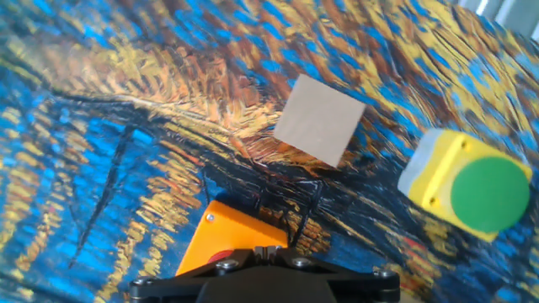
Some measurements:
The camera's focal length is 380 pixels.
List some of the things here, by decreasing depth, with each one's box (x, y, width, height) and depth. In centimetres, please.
- beige square block: [274, 75, 92, 92], 31.3 cm
- yellow box with green button: [398, 129, 134, 113], 29.3 cm

